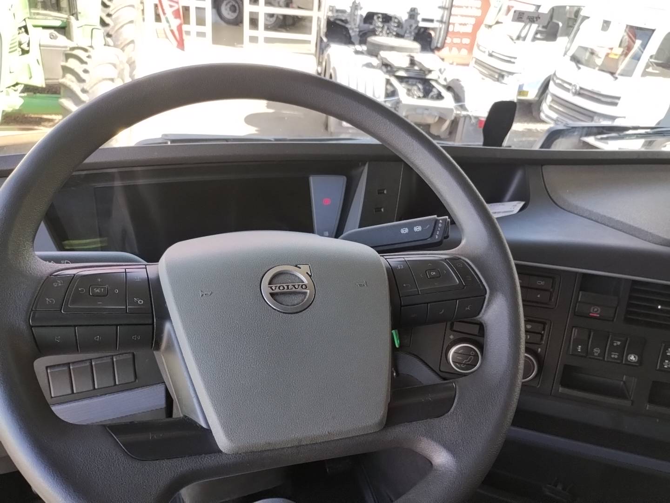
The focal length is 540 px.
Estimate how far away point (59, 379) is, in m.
0.604
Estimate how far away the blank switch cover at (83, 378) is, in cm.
61.8
